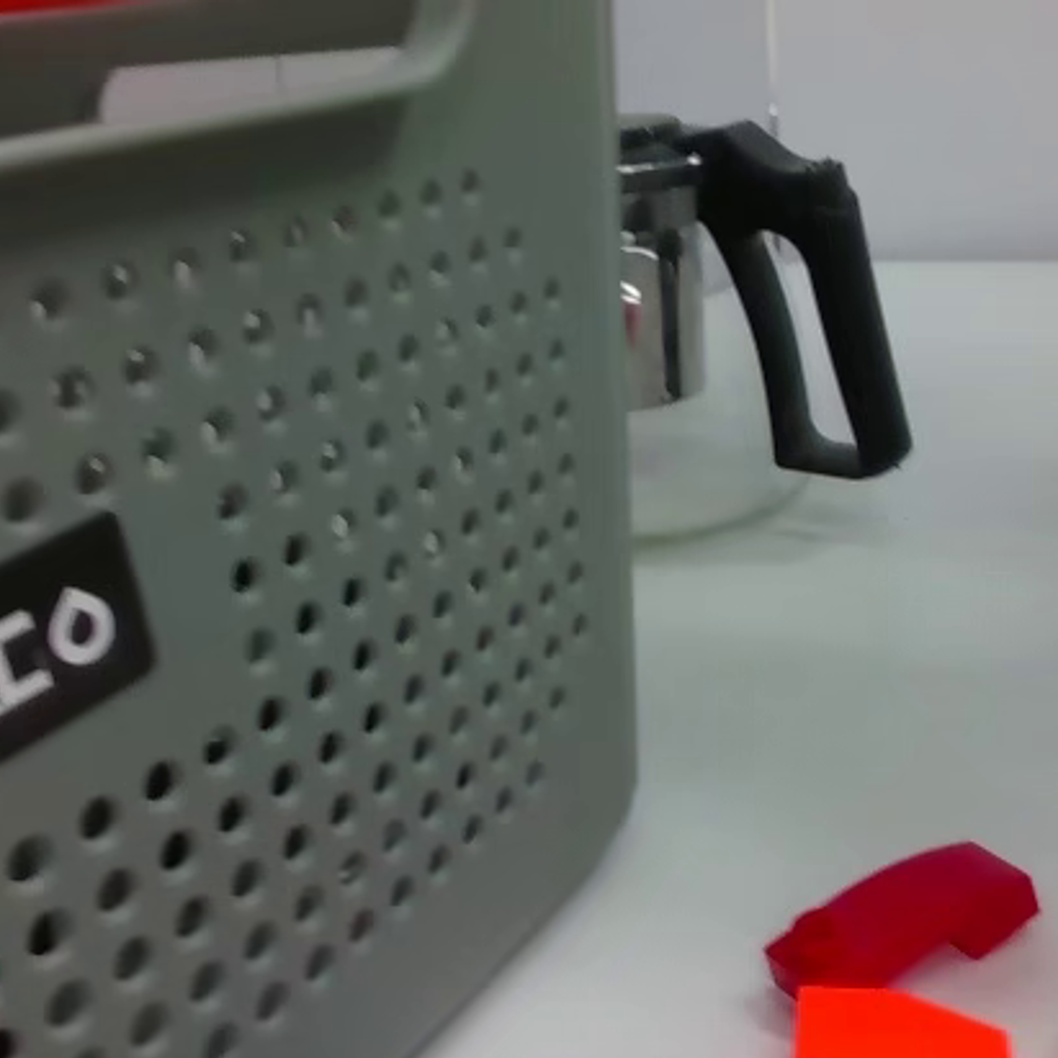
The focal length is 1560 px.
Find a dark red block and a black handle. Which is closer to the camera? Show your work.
Dark red block: at (953, 894), depth ≈ 28.0 cm
Black handle: at (758, 191), depth ≈ 44.4 cm
Depths: 28.0 < 44.4
Closer to the camera: dark red block
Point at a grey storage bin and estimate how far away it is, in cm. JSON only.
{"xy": [173, 706], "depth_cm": 20.0}
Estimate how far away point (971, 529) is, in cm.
47.5
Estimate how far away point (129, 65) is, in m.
0.372
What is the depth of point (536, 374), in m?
0.262
